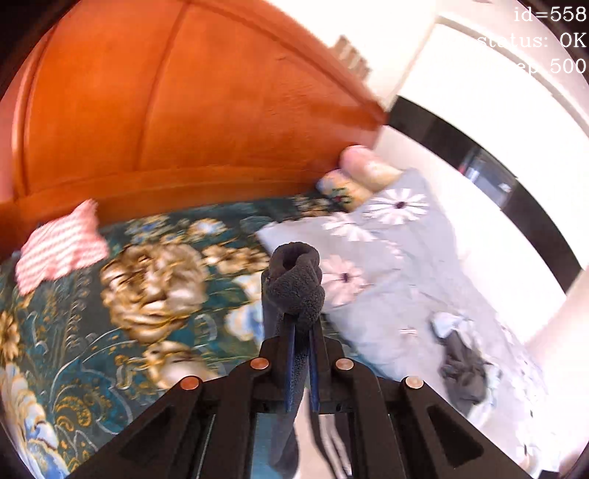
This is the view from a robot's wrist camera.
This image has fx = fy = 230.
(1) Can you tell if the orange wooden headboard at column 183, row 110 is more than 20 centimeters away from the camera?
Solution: yes
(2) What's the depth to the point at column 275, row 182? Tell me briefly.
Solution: About 75.8 centimeters from the camera.
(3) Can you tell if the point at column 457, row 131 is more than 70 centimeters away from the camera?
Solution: yes
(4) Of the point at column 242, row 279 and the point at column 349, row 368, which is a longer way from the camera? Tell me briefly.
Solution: Farther: the point at column 242, row 279
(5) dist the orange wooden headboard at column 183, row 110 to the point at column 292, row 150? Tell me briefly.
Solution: It's about 42.4 centimeters.
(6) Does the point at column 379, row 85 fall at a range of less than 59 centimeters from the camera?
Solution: no
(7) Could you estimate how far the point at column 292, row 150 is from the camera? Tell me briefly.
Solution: It's 70.4 centimeters away.
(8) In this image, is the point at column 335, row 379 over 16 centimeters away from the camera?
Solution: no
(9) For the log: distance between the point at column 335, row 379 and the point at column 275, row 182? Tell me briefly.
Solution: 75.6 centimeters or so.
